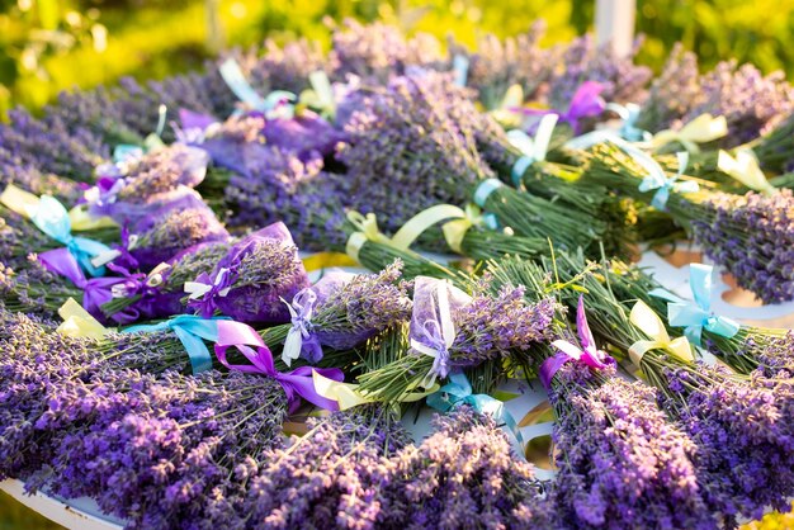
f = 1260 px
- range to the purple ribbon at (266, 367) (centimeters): 98.2
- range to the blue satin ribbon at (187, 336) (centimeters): 100.2
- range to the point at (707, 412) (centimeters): 92.6
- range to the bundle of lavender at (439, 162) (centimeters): 122.8
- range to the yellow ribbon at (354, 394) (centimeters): 93.8
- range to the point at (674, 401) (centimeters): 94.8
